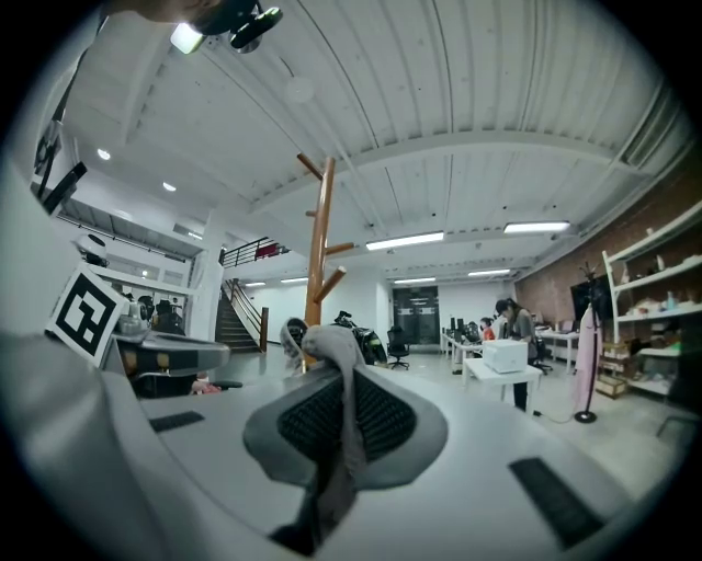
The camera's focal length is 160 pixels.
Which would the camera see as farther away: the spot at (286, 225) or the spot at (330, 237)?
the spot at (330, 237)

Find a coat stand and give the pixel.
(319, 253)

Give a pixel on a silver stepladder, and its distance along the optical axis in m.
I don't see a silver stepladder.

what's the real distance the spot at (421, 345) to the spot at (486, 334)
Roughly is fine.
about 2.4 m

